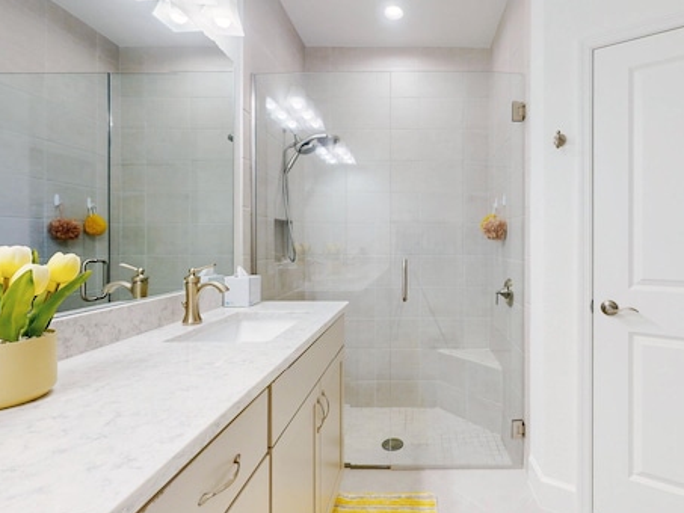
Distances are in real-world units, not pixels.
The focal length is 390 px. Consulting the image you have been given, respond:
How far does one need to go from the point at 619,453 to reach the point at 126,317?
183 centimetres

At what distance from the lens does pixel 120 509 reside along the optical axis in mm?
471

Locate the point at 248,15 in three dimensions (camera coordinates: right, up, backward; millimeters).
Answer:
(-445, 1203, -1996)

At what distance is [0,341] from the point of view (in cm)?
79

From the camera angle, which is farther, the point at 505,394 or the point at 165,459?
the point at 505,394

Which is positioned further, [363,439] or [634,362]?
[363,439]

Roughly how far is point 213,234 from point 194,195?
0.20 meters

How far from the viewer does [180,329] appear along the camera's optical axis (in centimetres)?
142

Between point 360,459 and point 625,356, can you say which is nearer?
point 625,356

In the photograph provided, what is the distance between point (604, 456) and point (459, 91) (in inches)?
80.4

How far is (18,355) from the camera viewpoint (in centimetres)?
77

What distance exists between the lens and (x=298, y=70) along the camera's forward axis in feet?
9.31

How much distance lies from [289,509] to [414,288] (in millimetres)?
1491

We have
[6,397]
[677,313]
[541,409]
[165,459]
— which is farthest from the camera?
[541,409]

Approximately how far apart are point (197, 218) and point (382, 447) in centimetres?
152

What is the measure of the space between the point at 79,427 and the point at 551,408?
1.64m

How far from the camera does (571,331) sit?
1.53 meters

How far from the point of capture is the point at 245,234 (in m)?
2.04

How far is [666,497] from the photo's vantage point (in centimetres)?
133

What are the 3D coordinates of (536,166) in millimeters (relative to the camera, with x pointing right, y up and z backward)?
(886, 408, -1644)

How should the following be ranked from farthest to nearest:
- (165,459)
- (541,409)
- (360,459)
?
(360,459), (541,409), (165,459)

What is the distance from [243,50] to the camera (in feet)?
6.38

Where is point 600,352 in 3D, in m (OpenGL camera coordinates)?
(1.04, -0.38, -1.45)
